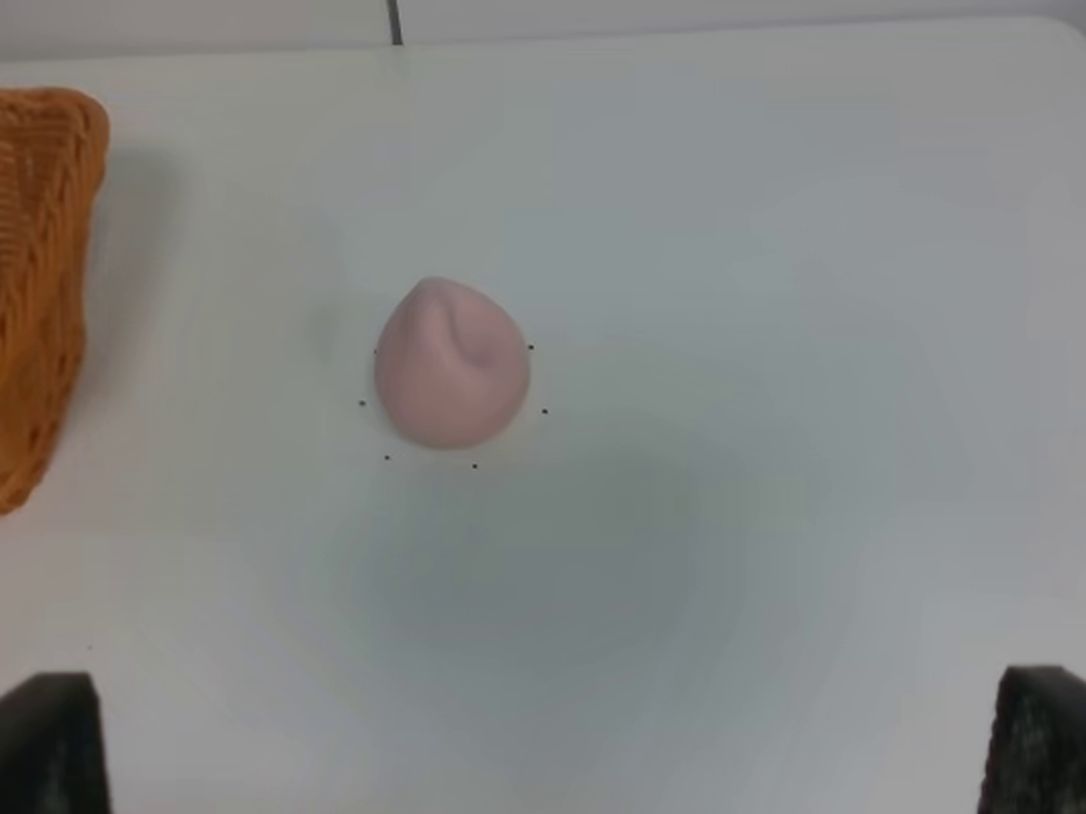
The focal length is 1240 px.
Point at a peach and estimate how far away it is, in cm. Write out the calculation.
Location: (453, 367)
Edge pixels: (414, 443), (488, 296)
Apparent size = √((488 - 414)² + (443 - 296)²) = 165 px
Actual size ≈ 6.7 cm
Depth = focal length × actual size / apparent size = 1240 × 6.7 / 165 = 50.4 cm
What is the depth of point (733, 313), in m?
0.532
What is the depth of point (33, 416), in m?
0.468
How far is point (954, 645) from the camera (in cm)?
42.2
